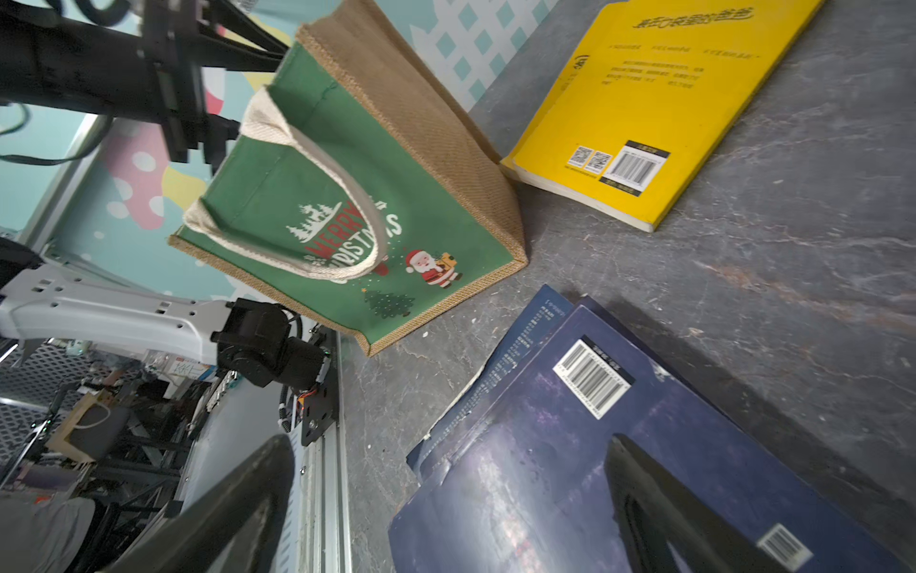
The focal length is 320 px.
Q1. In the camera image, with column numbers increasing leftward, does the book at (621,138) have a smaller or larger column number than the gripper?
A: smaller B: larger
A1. A

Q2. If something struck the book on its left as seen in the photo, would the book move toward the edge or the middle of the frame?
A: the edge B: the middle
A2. A

